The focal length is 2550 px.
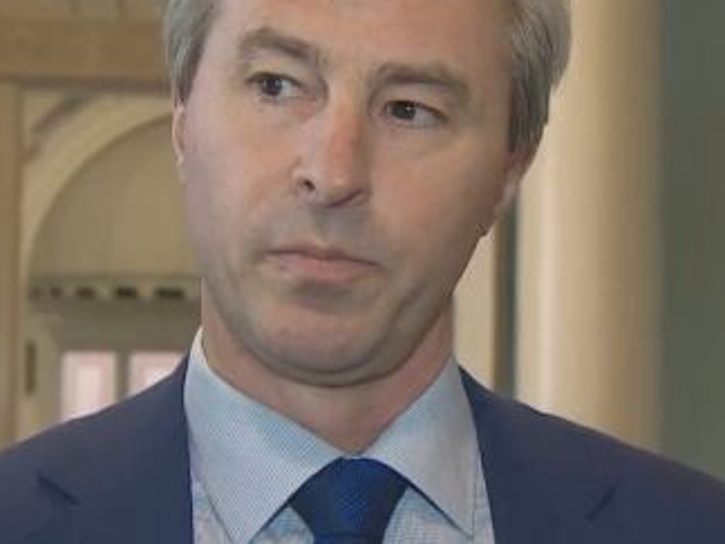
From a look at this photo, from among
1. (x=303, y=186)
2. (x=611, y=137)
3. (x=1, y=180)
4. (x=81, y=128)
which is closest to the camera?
(x=303, y=186)

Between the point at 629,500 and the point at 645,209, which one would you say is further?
the point at 645,209

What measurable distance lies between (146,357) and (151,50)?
18.1m

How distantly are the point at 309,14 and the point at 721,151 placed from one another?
33.6ft

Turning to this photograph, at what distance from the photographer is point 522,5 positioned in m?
1.90

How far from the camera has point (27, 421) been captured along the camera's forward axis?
29047 millimetres

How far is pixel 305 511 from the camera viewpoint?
186 cm

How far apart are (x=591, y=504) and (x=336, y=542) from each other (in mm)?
225

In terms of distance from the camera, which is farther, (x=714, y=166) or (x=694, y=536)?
(x=714, y=166)

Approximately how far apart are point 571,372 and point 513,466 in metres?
7.47

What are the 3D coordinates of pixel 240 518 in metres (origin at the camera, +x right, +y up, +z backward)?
(-0.09, -0.18, -1.87)

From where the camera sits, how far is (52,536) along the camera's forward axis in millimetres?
1856

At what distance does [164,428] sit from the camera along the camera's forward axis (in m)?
1.93

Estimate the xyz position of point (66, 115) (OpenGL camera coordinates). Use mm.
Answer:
(-3157, 1668, -27135)

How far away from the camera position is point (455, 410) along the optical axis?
6.31 feet

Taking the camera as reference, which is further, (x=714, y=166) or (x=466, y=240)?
(x=714, y=166)

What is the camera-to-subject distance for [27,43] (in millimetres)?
11434

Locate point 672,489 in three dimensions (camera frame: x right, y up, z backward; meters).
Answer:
(0.24, -0.17, -2.00)

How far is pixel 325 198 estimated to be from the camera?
176 centimetres

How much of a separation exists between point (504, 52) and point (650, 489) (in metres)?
0.37

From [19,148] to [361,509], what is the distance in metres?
9.78

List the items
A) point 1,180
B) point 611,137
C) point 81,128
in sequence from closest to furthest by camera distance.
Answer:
point 611,137 → point 1,180 → point 81,128

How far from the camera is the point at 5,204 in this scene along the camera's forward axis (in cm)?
1130
